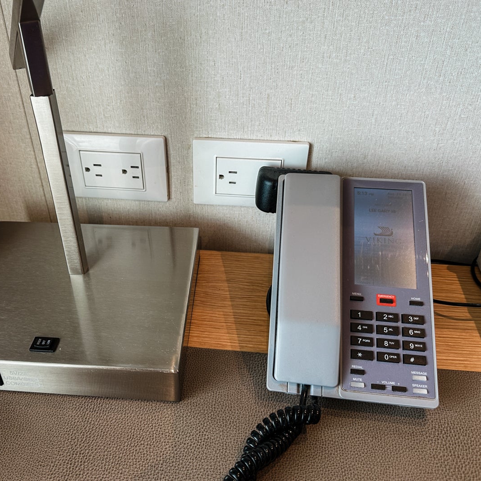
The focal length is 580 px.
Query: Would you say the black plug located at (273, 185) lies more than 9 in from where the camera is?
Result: yes
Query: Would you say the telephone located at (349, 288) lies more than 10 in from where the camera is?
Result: yes
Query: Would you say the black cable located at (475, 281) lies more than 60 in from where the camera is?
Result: no
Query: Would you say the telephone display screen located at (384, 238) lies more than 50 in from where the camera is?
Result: no
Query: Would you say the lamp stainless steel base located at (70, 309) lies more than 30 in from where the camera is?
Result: no
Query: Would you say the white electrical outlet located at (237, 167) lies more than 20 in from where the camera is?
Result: yes
